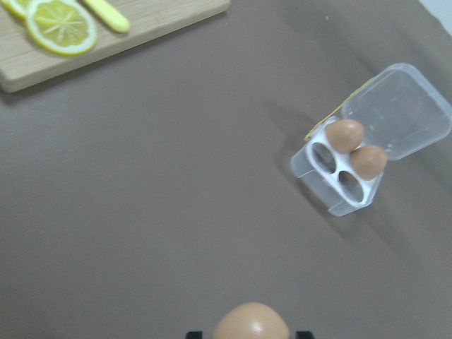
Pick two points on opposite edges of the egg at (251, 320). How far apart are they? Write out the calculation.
Actual size ≈ 3.1 cm
Opposite edges: (220, 320), (283, 320)
Size in the image = 283 - 220 = 63 px
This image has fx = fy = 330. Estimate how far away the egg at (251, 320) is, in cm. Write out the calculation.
Distance from the camera = focal length · actual size / size in the image = 330 · 3.1 / 63 = 16.2 cm
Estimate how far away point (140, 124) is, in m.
0.320
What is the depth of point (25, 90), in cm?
27.6
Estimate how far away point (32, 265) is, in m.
0.216
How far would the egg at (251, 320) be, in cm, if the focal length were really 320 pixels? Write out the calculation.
Distance from the camera = focal length · actual size / size in the image = 320 · 3.1 / 63 = 15.7 cm
